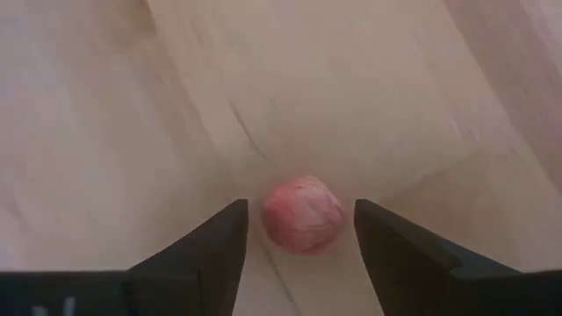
how much farther is pixel (558,133) compared to pixel (380,212)
Roughly is fine. Say it as you would aloud. Three centimetres.
Find the distance between pixel (221,31) and the camera. Roughly is fine. Say it as you would aloud. Twelve centimetres.
Give the depth of pixel (278,256) relative to the camera. Roughly is fine. Say it as you would aloud. Twelve centimetres.
